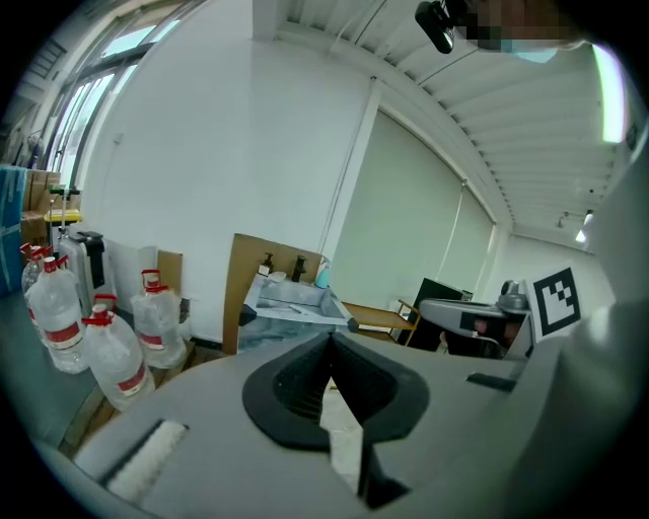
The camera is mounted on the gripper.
Q1. How far is the point at [355, 301] away from the point at [208, 342] in cm?
A1. approx 139 cm

Q2. Find the depth of the point at [439, 321]. [cm]
A2. That's 15 cm.

Q3. Could you work out the distance between the point at [384, 205] and the point at [195, 203] in cm?
A3. I'd say 153 cm.

Q4. Report the depth value at the point at [200, 218]. [cm]
A4. Somewhere near 80 cm.

